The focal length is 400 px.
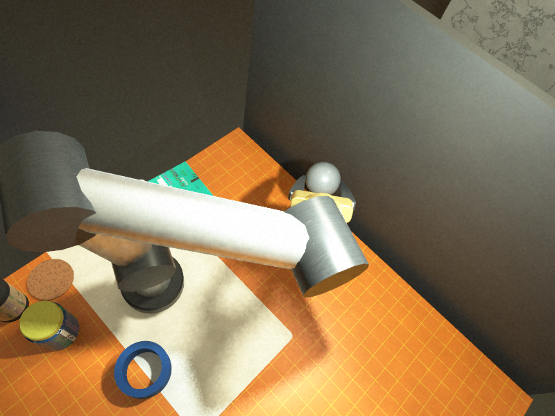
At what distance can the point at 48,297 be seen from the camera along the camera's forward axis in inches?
34.81

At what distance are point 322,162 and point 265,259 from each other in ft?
1.049

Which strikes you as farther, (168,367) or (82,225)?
(168,367)

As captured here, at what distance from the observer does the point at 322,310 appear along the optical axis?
0.957 meters

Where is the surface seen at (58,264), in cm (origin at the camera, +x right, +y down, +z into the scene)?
(-50.0, 12.9, 92.2)

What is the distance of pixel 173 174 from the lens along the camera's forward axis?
106.0cm

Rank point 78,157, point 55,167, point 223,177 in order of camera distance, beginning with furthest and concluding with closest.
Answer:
point 223,177
point 78,157
point 55,167

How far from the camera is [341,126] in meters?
0.900

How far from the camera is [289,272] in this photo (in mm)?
993

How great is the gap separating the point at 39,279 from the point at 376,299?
2.568 feet

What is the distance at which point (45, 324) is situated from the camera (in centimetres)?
75.9

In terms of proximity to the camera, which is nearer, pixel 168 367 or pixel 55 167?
pixel 55 167

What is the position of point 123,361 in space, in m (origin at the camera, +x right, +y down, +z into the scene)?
(-0.307, 0.307, 0.804)

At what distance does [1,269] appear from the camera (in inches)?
61.92

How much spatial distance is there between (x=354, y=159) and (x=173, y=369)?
611 millimetres

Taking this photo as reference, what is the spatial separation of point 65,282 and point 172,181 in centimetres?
34.4

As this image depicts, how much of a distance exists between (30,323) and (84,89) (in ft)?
5.298

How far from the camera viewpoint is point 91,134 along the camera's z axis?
192.3 cm

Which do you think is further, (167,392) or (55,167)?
(167,392)

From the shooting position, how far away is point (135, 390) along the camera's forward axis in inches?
30.83

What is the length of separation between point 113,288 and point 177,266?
15.1 centimetres

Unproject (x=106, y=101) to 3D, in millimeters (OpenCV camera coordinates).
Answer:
(-861, -536, 2029)

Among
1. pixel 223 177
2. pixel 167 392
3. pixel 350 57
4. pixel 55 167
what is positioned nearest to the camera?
pixel 55 167
